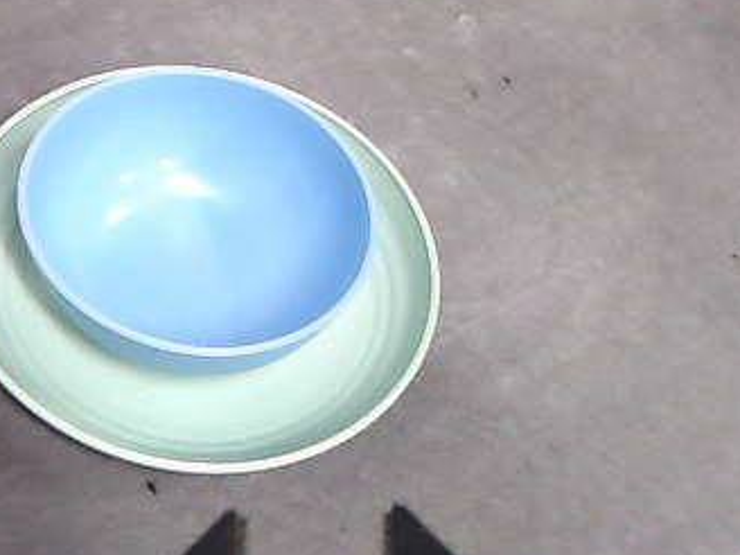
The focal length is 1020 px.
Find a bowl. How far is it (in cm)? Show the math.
Pixel: (192, 210)
Edges: (19, 219), (371, 219)
Span in the image = 371 − 19 = 352 px
True span ≈ 13.9 cm
Distance = focal length × true span ÷ span in the image = 1020 × 13.9 ÷ 352 = 40.3 cm
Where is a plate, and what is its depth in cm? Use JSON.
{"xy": [346, 375], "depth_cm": 41.2}
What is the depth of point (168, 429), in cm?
38.7
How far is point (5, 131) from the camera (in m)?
0.432
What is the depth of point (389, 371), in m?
0.410
